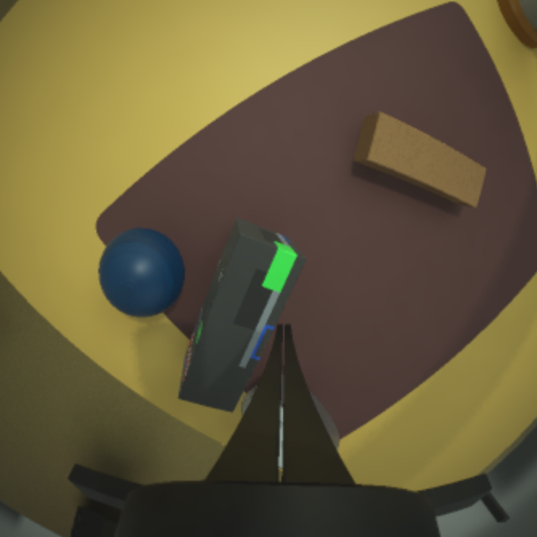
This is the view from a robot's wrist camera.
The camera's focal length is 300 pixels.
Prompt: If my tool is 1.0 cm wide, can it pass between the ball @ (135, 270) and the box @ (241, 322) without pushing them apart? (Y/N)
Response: Y

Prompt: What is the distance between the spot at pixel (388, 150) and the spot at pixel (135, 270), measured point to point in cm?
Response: roughly 17.4 cm

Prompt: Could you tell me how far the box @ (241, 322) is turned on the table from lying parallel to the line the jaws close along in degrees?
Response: roughly 67 deg

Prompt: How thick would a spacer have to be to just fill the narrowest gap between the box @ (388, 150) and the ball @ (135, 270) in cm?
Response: roughly 13.4 cm

